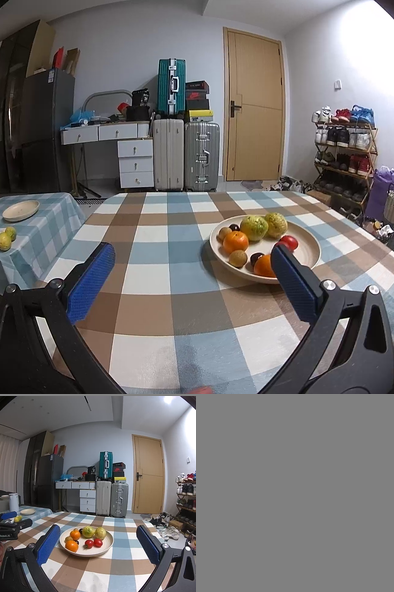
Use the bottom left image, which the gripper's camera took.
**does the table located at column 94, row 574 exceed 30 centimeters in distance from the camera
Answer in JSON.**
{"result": false}

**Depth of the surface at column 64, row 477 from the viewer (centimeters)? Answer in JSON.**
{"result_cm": 232.6}

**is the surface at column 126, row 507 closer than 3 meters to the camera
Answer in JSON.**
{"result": true}

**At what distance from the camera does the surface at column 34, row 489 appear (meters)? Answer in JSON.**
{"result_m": 2.367}

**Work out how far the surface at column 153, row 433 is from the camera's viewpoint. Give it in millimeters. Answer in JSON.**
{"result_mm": 2228}

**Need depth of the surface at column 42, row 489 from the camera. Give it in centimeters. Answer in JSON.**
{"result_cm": 224.4}

